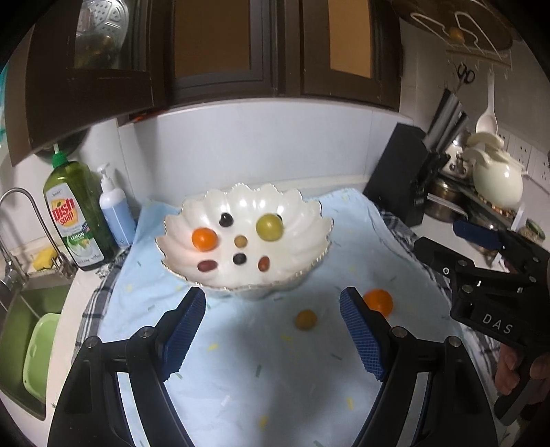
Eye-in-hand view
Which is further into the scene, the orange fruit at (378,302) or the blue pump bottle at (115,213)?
My answer is the blue pump bottle.
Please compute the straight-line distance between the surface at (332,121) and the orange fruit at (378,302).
About 0.394 m, straight-line.
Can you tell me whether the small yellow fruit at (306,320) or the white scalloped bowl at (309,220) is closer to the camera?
The small yellow fruit sits closer.
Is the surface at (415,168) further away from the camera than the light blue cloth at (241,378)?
yes
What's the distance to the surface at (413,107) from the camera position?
Its depth is about 0.455 m.
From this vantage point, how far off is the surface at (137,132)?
0.315 m.
